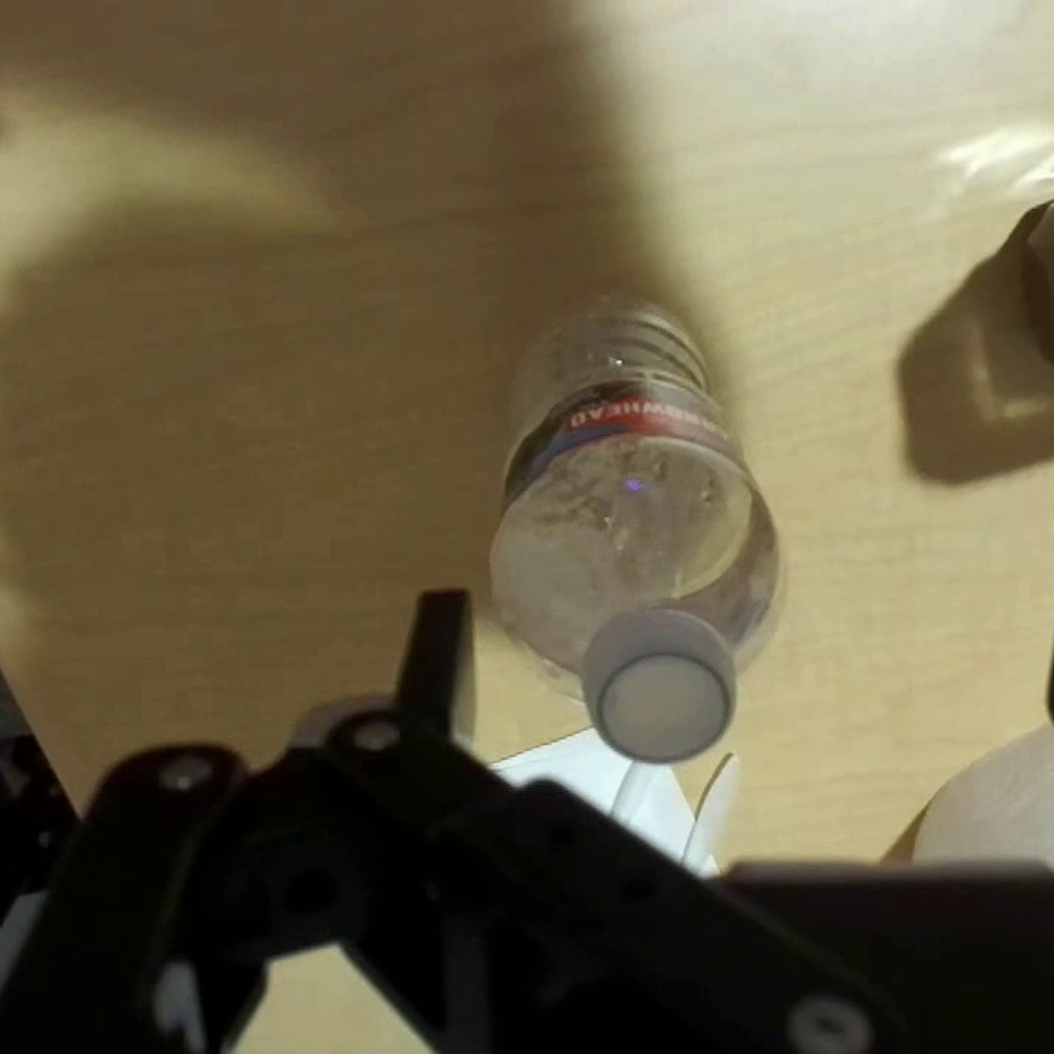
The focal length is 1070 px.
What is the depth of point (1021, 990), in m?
0.084
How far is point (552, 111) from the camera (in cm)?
33.9
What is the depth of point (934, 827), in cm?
44.2
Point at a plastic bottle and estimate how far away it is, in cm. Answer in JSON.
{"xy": [638, 543], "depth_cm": 22.5}
